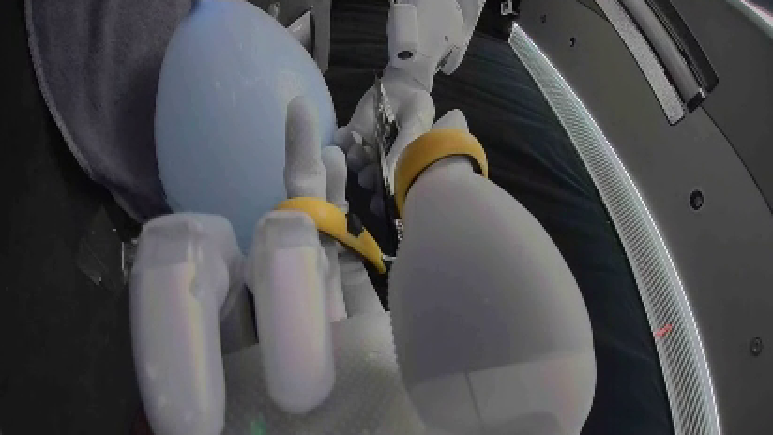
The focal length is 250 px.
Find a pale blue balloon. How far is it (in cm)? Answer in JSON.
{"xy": [231, 74], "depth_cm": 13.6}
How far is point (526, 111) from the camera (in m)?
1.734
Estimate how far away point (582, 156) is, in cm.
152.7
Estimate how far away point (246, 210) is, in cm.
15.4
